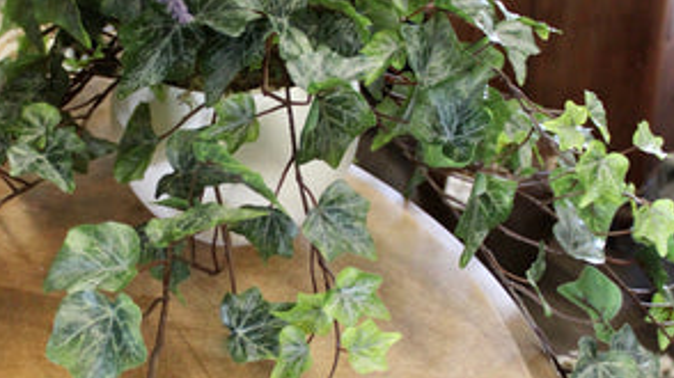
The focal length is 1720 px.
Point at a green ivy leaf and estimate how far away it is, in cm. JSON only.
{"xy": [97, 344], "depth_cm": 95.5}
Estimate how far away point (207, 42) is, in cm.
109.1
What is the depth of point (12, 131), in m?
1.145
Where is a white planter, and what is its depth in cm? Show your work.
Position in the image: (248, 154)
Opposite edges: (115, 117), (335, 179)
Size in the image = √((335 − 115)² + (179 − 117)²) = 229 px
Actual size ≈ 15.4 cm
Distance from the camera = focal length × actual size ÷ size in the image = 1720 × 15.4 ÷ 229 = 115.7 cm
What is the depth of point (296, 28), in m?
1.065
